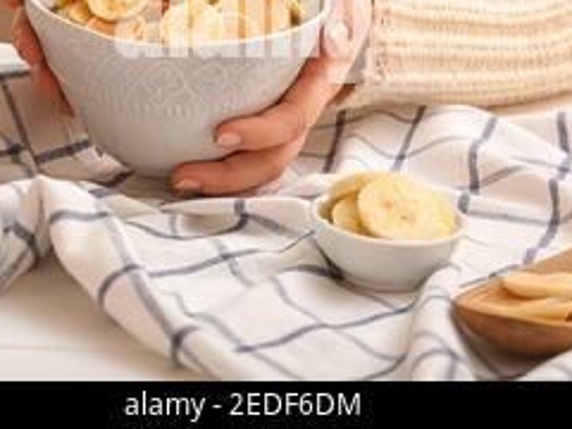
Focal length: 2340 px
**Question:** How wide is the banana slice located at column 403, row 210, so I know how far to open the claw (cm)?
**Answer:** 3 centimetres, roughly.

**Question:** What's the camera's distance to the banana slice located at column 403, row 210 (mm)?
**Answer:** Close to 1185 millimetres.

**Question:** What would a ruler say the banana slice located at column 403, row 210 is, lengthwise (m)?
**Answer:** Approximately 0.05 metres.

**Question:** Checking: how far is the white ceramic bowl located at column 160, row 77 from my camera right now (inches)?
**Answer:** It's roughly 48 inches from the lens.

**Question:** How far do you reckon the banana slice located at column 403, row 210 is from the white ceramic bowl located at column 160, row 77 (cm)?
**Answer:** About 15 centimetres.

